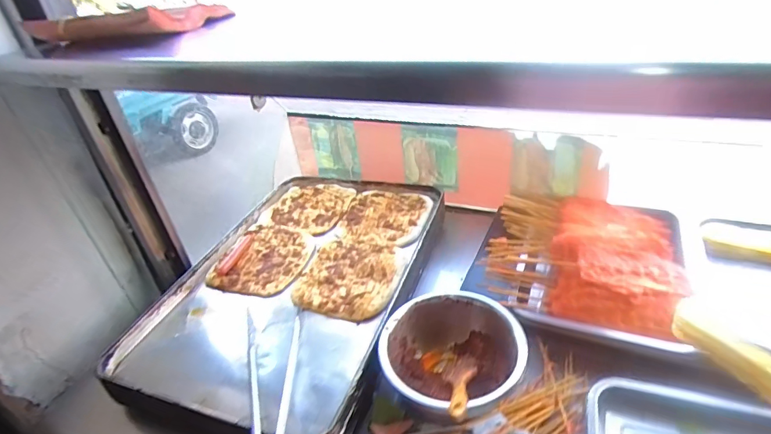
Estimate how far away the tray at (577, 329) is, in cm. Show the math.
Edge pixels: (471, 265), (683, 264)
Physical span: about 36.2 cm
Span in the image = sqrt((683 - 471)^2 + (265 - 264)^2) = 212 px
Focal length: about 440 px
Depth = focal length * physical span / span in the image = 440 * 36.2 / 212 = 75.1 cm
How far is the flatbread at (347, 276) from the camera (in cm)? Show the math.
Edge pixels: (295, 281), (399, 281)
Physical span: about 18.4 cm
Span in the image = 399 - 295 = 104 px
Depth = focal length * physical span / span in the image = 440 * 18.4 / 104 = 77.8 cm
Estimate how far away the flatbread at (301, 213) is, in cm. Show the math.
Edge pixels: (258, 222), (356, 192)
Physical span: about 23.3 cm
Span in the image = sqrt((356 - 258)^2 + (222 - 192)^2) = 102 px
Depth = focal length * physical span / span in the image = 440 * 23.3 / 102 = 100.5 cm
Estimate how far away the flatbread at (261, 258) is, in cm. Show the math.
Edge pixels: (205, 284), (314, 245)
Physical span: about 22.6 cm
Span in the image = sqrt((314 - 205)^2 + (284 - 245)^2) = 116 px
Depth = focal length * physical span / span in the image = 440 * 22.6 / 116 = 85.7 cm
